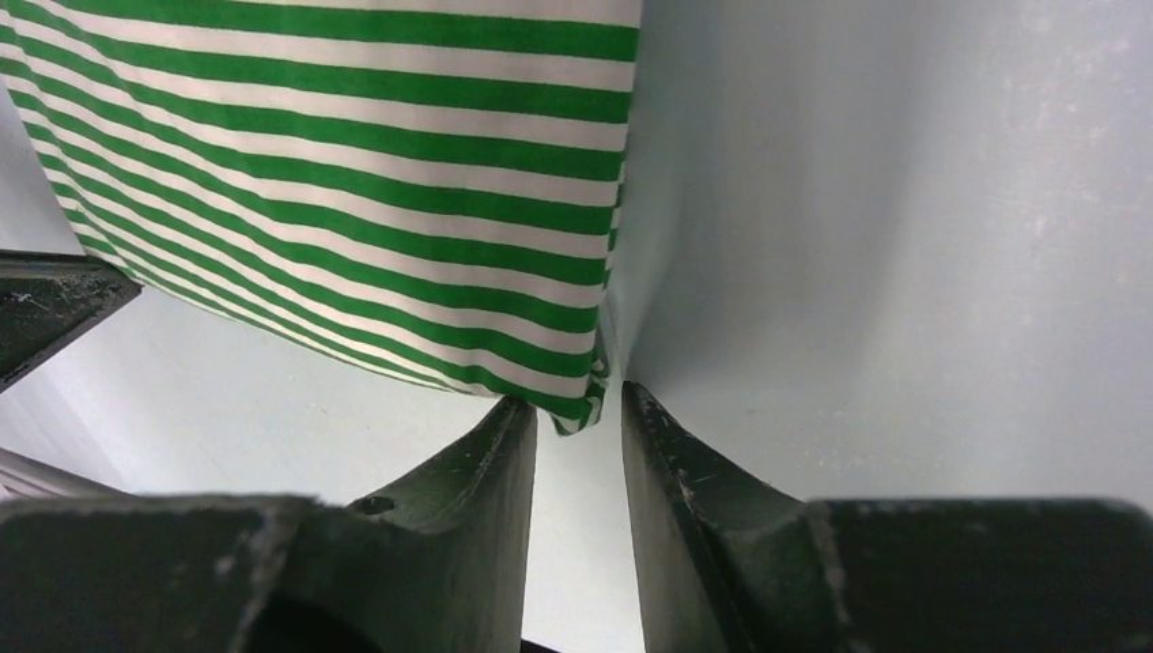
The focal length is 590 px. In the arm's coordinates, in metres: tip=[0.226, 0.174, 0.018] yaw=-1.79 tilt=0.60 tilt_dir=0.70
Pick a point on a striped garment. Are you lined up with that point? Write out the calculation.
Striped garment: pixel (339, 176)
Going straight down, the gripper lands at: (579, 396)
Error right in the image ≈ -0.046 m
Error up in the image ≈ 0.056 m
Image right, in the arm's axes = (cos(yaw), sin(yaw)) = (cos(-1.79), sin(-1.79)) = (-0.217, -0.976)
Image up, in the arm's axes = (-sin(yaw), cos(yaw)) = (0.976, -0.217)
Move = error right × image right + error up × image up = -0.046 × (-0.217, -0.976) + 0.056 × (0.976, -0.217) = (0.065, 0.033) m
Goal = tip + move = (0.226, 0.174) + (0.065, 0.033) = (0.291, 0.207) m
Length of the move = √(0.065² + 0.033²) = 0.073 m
Lined up (within 0.02 m)? 0.073 ≥ 0.02, so no
